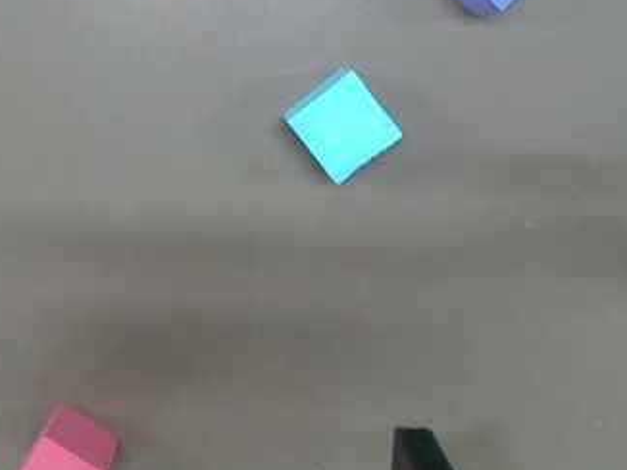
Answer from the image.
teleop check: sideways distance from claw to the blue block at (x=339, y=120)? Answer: 9.3 centimeters right to line up with the blue block at (x=339, y=120).
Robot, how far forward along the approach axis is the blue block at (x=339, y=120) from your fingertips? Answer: Estimated 37.9 centimeters.
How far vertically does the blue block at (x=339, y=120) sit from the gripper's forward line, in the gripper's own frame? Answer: You need 5.9 centimeters up.
